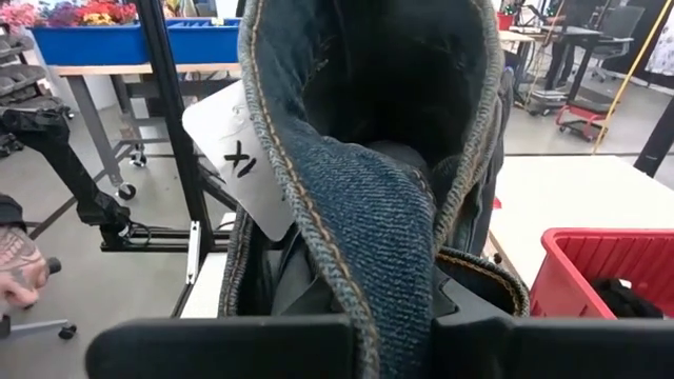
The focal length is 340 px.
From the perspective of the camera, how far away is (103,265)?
6.618 ft

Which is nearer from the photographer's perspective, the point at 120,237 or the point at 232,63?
the point at 120,237

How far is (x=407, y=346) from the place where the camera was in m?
0.062

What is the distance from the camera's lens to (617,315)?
647 mm

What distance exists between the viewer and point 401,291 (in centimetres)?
6.7

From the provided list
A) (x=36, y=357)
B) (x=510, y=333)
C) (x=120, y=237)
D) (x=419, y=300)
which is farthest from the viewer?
(x=36, y=357)

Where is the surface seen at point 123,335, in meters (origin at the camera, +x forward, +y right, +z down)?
(0.034, -0.022, 0.014)

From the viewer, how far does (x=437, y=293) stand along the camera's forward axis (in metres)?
0.067

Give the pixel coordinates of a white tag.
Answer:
(237, 158)

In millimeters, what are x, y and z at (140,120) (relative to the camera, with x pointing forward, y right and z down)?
(2616, -1565, -548)

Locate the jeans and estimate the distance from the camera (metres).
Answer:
(390, 305), 0.065 metres

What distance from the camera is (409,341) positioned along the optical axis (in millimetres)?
63

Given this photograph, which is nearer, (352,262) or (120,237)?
(352,262)

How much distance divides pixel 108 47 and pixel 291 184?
7.519 feet

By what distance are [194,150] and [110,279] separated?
1.664 m

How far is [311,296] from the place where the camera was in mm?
65

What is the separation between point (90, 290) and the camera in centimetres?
186.1

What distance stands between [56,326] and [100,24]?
1598mm

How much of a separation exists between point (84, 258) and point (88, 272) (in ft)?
0.469
